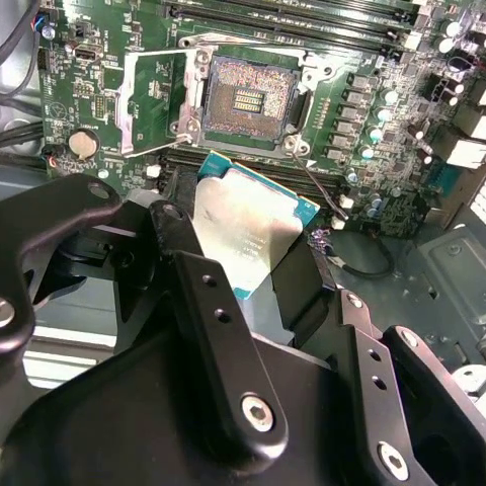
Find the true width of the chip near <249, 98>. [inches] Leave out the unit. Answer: 2.2
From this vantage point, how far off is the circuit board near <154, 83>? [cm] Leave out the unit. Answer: 27.0
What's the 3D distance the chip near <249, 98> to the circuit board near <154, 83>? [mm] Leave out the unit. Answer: 65
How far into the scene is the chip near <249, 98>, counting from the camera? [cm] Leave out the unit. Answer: 27.2
